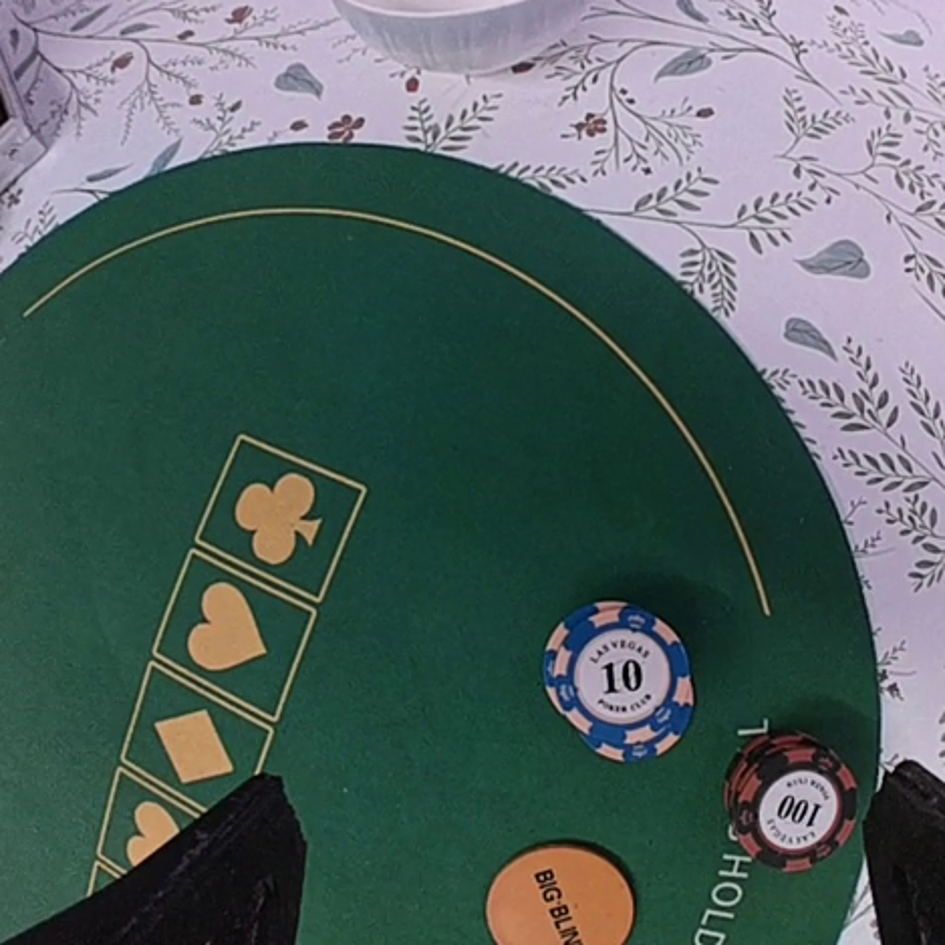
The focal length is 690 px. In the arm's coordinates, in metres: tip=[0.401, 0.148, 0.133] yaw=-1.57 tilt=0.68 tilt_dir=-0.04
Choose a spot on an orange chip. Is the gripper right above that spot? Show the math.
Orange chip: pixel (561, 901)
Spot straight below the gripper: (574, 728)
Error right in the picture ≈ -0.006 m
Error up in the picture ≈ -0.064 m
Picture right, in the arm's axes = (cos(yaw), sin(yaw)) = (cos(-1.57), sin(-1.57)) = (0.001, -1.000)
Picture up, in the arm's axes = (-sin(yaw), cos(yaw)) = (1.000, 0.001)
Move = error right × picture right + error up × picture up = -0.006 × (0.001, -1.000) + (-0.064) × (1.000, 0.001) = (-0.064, 0.006) m
Goal = tip + move = (0.401, 0.148) + (-0.064, 0.006) = (0.337, 0.154) m
Length of the move = √((-0.064)² + 0.006²) = 0.064 m
Lined up (within 0.02 m)? 0.064 ≥ 0.02, so no
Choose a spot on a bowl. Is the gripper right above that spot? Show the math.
Bowl: pixel (436, 27)
Spot straight below the gripper: (574, 728)
Error right in the picture ≈ -0.046 m
Error up in the picture ≈ 0.232 m
Picture right, in the arm's axes = (cos(yaw), sin(yaw)) = (cos(-1.57), sin(-1.57)) = (0.001, -1.000)
Picture up, in the arm's axes = (-sin(yaw), cos(yaw)) = (1.000, 0.001)
Move = error right × picture right + error up × picture up = -0.046 × (0.001, -1.000) + 0.232 × (1.000, 0.001) = (0.232, 0.046) m
Goal = tip + move = (0.401, 0.148) + (0.232, 0.046) = (0.633, 0.194) m
Length of the move = √(0.232² + 0.046²) = 0.237 m
Lined up (within 0.02 m)? 0.237 ≥ 0.02, so no
